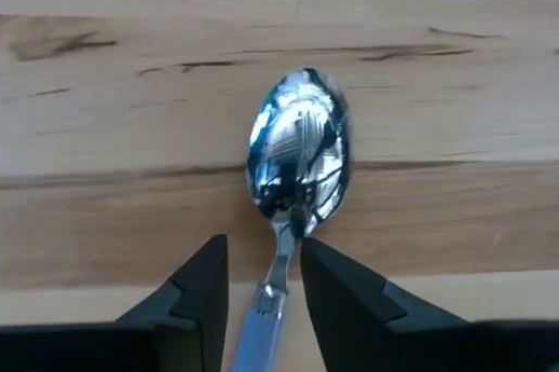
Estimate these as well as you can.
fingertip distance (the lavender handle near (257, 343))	3.7 cm
